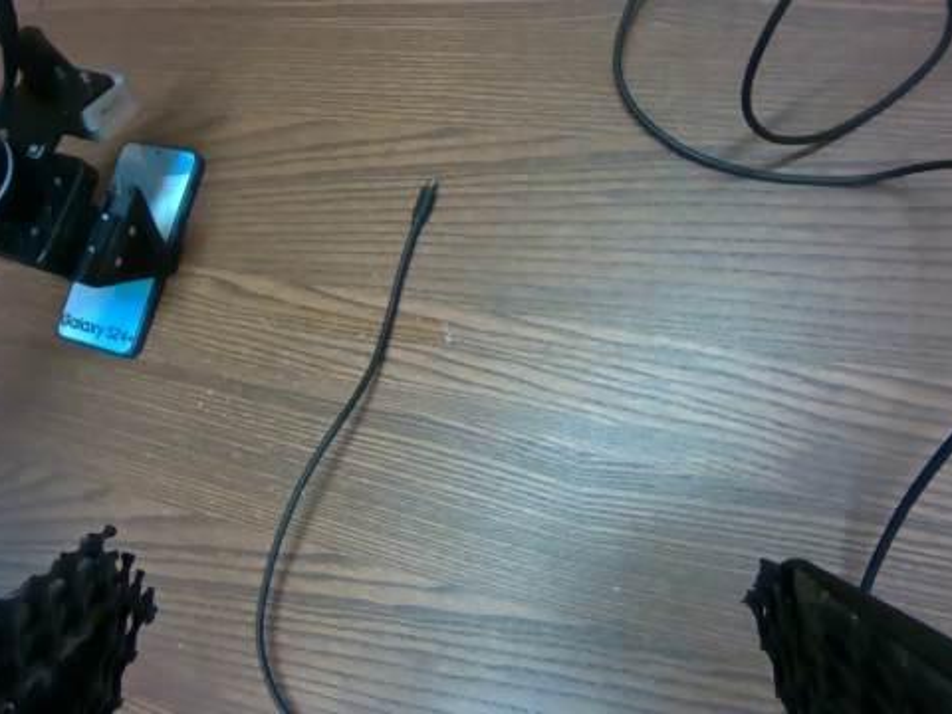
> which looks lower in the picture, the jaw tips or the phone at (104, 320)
The jaw tips.
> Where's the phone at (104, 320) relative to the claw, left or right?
Left.
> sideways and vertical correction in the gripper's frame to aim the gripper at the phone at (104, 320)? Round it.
Left by 0.26 m / down by 0.10 m.
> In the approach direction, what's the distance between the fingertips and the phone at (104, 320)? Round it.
0.35 m.
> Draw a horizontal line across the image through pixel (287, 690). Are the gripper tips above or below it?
Above.
